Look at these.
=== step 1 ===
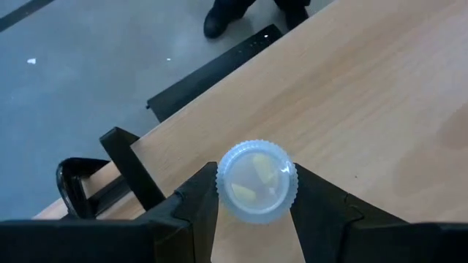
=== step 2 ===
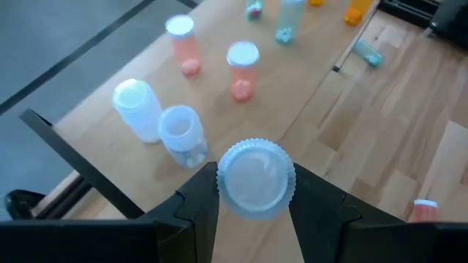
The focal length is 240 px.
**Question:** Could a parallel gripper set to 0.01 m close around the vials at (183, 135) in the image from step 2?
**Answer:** Nope

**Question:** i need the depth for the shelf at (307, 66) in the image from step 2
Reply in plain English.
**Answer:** I'd estimate 0.273 m.

